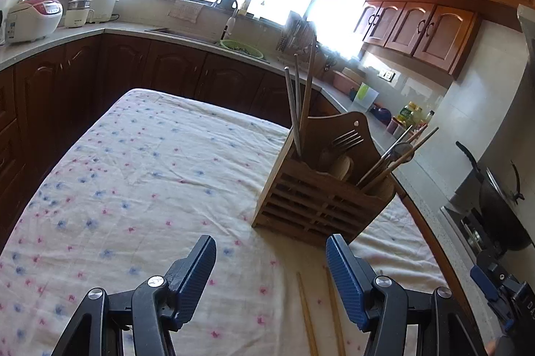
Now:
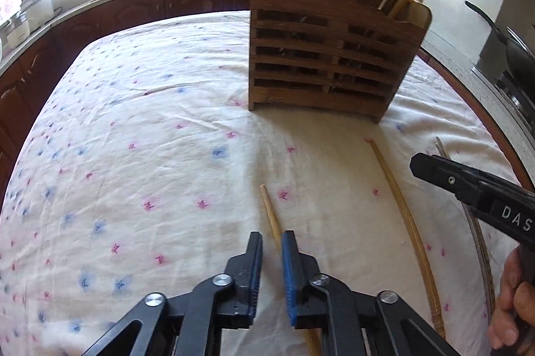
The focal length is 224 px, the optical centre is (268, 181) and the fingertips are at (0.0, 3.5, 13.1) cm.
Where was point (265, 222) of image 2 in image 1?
[247, 304]
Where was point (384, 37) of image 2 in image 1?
[356, 205]
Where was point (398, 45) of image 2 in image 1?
[364, 211]
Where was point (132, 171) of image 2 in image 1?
[166, 242]
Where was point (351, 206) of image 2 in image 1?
[301, 306]
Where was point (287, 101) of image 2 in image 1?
[278, 229]
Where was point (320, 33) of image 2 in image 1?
[315, 196]
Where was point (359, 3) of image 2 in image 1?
[347, 183]
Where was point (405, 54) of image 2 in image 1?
[367, 217]
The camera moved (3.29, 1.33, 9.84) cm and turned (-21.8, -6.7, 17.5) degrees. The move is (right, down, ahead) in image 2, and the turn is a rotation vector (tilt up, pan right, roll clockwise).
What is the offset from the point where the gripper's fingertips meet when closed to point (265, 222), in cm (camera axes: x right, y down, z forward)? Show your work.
Same point in image 1: (247, 304)
Lens distortion: too large to triangulate
Depth by eye ~ 14.3 cm
Right of the camera = (x - centre x) * depth / focal length = (265 - 268) * 14.3 / 224 = -0.2 cm
Down from the camera = (y - centre y) * depth / focal length = (222 - 181) * 14.3 / 224 = 2.6 cm
Offset = (right, down, depth) - fingertips = (-0.2, 2.6, 14.3) - (0.0, 3.5, 13.1) = (-0.2, -0.9, 1.2) cm
Between the fingers? maybe
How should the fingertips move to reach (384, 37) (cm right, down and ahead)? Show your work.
Same point in image 1: (356, 205)
Lens distortion: too large to triangulate
Depth by eye ~ 13.6 cm
Right of the camera ~ 9.4 cm
Down from the camera ~ -11.6 cm
Offset = (right, down, depth) - fingertips = (9.4, -11.6, 13.6) - (0.0, 3.5, 13.1) = (9.4, -15.1, 0.5) cm
Between the fingers? no
